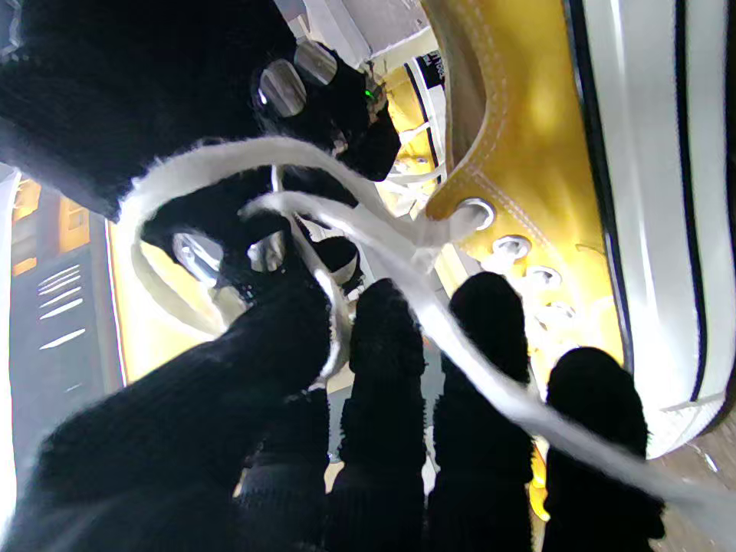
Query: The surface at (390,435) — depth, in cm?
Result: 10.7
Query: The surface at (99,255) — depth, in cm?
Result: 70.5
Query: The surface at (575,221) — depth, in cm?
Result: 11.2
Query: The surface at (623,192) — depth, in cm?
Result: 9.8
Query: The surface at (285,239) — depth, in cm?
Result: 11.4
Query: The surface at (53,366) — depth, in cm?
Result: 64.6
